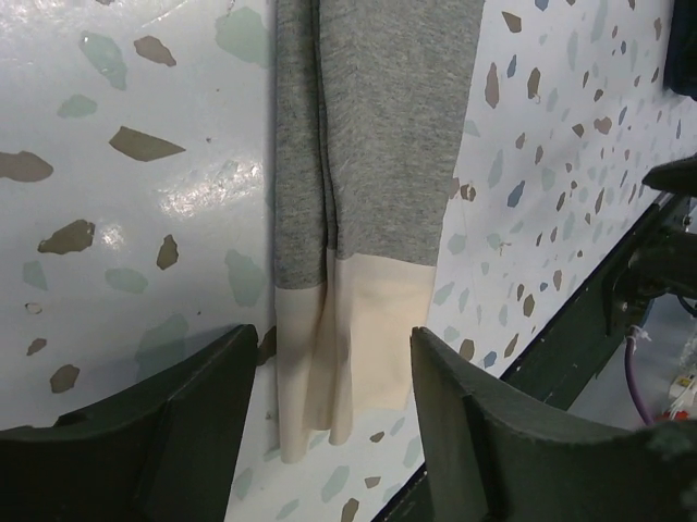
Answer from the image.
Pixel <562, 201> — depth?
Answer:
Around 28.9 centimeters
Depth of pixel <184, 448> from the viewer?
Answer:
Around 8.4 centimeters
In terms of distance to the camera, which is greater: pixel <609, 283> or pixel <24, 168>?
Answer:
Pixel <609, 283>
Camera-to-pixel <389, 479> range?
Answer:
Around 23.7 centimeters
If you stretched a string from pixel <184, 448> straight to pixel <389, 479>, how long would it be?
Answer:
Around 18.2 centimeters
